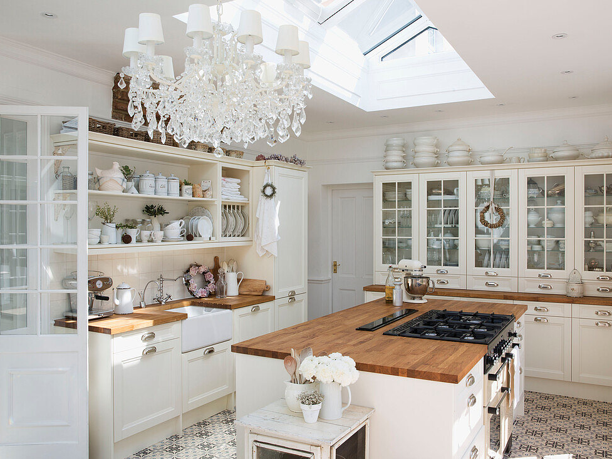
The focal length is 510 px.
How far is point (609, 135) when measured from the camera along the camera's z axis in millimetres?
5022

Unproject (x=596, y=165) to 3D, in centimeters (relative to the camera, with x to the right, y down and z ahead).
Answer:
(275, -61, 478)

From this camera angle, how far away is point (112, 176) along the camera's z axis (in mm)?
3619

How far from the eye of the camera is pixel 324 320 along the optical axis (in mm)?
3417

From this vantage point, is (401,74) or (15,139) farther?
(401,74)

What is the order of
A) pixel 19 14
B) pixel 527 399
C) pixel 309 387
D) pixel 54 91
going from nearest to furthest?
pixel 309 387 < pixel 19 14 < pixel 54 91 < pixel 527 399

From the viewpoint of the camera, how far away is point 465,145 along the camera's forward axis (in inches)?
216

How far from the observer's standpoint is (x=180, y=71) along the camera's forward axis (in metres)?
4.09

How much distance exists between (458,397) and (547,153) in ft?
12.7

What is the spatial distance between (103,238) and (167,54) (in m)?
1.39

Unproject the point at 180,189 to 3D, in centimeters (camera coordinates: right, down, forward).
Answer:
(-112, -36, 451)

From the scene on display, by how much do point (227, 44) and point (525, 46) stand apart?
2.11m

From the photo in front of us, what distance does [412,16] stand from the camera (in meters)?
4.83

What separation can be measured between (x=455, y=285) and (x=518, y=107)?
6.37ft

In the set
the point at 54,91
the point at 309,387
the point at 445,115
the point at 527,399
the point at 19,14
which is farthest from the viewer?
the point at 445,115

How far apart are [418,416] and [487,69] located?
9.12 ft

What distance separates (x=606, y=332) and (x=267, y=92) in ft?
12.8

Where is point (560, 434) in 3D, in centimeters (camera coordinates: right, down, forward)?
(192, 154, 380)

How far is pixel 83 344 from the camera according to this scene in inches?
128

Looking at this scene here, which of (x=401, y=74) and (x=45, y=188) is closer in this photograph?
(x=45, y=188)

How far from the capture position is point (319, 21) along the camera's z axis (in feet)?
14.1

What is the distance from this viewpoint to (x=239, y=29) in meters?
2.25

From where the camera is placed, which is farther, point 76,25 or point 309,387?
point 76,25
